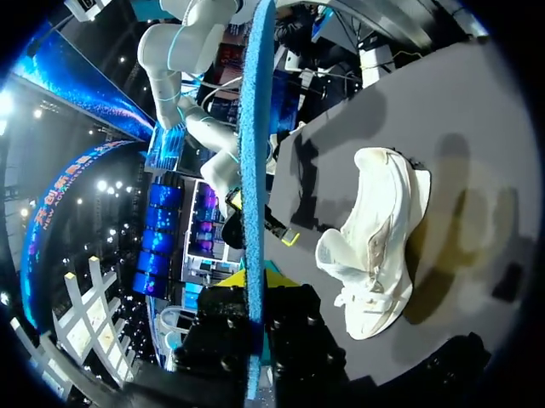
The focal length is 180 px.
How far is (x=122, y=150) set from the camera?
400.1 centimetres

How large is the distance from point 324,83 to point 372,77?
190.5 centimetres

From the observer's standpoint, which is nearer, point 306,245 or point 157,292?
point 306,245

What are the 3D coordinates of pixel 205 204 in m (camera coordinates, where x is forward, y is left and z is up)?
(6.004, 2.093, -0.039)

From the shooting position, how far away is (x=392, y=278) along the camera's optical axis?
171 millimetres

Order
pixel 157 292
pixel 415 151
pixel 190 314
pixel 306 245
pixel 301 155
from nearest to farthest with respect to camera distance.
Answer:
pixel 415 151 < pixel 306 245 < pixel 301 155 < pixel 190 314 < pixel 157 292

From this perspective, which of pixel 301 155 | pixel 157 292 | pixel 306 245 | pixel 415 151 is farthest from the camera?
pixel 157 292

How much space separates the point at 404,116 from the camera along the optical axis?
0.231m

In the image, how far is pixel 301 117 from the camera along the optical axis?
8.570 feet

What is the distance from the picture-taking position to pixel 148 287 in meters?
5.358

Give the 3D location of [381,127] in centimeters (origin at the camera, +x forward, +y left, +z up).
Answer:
(29.1, -23.9, 15.7)

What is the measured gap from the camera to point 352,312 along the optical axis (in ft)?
0.692

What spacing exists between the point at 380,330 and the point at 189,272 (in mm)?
6752

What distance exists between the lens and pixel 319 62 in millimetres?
1102

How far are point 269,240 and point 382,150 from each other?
74.2 centimetres

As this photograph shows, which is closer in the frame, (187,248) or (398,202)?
(398,202)

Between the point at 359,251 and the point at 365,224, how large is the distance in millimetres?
38

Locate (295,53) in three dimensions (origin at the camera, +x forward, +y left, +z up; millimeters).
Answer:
(1098, -240, 1253)

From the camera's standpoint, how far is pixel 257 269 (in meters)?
0.064

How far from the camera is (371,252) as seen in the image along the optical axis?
168mm

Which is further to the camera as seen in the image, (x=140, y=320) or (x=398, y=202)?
(x=140, y=320)

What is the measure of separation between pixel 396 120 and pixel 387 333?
0.380 metres

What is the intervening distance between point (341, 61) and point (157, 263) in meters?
7.306
